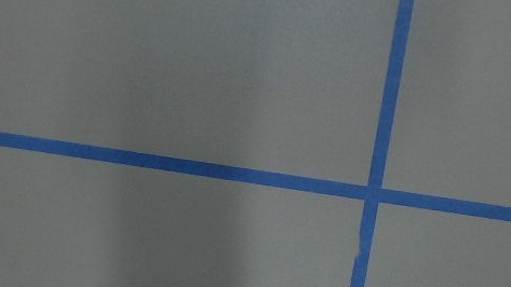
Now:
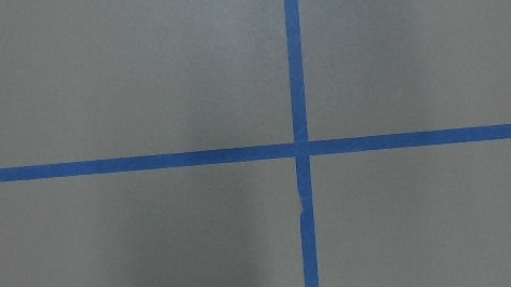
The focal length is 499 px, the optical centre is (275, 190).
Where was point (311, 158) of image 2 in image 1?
[380, 205]
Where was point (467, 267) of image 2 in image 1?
out of view
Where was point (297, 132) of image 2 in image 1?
[372, 177]
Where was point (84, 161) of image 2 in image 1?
[153, 155]
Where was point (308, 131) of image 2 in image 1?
[384, 178]
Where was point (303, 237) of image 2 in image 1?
[353, 279]
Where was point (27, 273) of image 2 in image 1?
[75, 252]
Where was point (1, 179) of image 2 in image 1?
[64, 154]
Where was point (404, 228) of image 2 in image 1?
out of view
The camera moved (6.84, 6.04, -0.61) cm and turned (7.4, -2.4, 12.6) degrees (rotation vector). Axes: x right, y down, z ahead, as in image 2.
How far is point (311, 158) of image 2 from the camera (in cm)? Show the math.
Same point in image 1: (380, 205)
Lens distortion: small
Corrected for the turn = (380, 205) rotated by (-7.4, 2.4, -12.6) degrees = (411, 244)
Shift in x = 411 - 311 = 100 px
Pixels from centre = 411 - 275 = 136 px
Depth = (focal length * move right - pixels from centre * move ahead) / shift = (499 * 6.84 - 136 * (-0.61)) / 100 = (3413.16 - (-82.96)) / 100 = 3496.12 / 100 = 35.0 cm
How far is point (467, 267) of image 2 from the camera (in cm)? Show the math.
Same point in image 1: out of view, so can't triangulate
Depth: about 34.4 cm
